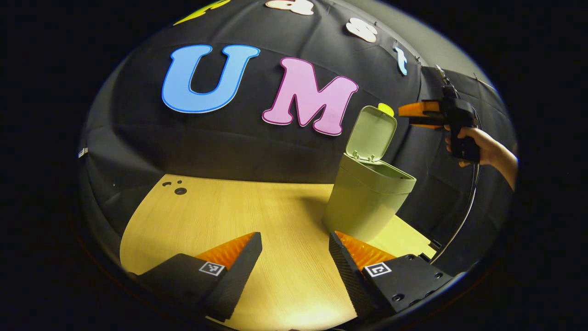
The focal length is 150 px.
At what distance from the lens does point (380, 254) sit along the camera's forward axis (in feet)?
0.275

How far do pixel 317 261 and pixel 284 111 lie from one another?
54.3 cm

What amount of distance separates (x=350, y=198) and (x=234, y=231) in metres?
0.348

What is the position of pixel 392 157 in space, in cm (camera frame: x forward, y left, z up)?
(86.0, -68.5, 9.9)

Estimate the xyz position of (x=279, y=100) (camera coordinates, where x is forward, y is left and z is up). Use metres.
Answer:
(0.449, 0.048, 0.268)

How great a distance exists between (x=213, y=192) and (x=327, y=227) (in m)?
0.456

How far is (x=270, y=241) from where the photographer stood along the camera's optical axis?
0.367 metres

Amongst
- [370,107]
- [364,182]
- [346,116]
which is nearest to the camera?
[364,182]

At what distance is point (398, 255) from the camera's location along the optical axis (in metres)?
0.345

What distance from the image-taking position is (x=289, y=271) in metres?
0.276

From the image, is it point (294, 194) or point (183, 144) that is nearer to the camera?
point (183, 144)

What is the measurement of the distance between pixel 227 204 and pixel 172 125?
383mm

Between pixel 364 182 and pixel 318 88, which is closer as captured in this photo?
pixel 364 182

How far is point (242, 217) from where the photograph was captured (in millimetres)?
436

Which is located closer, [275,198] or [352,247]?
[352,247]

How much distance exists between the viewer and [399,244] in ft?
1.330

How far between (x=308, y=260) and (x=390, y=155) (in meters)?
0.891

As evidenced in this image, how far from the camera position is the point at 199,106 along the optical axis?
35.9 cm

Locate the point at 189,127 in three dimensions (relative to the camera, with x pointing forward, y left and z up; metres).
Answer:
(0.396, 0.363, 0.168)

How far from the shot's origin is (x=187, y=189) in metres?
0.476

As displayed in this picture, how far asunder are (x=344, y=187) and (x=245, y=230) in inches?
12.77

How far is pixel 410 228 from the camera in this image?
0.514 m

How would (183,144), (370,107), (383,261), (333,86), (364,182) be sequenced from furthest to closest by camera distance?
(333,86) → (183,144) → (370,107) → (364,182) → (383,261)
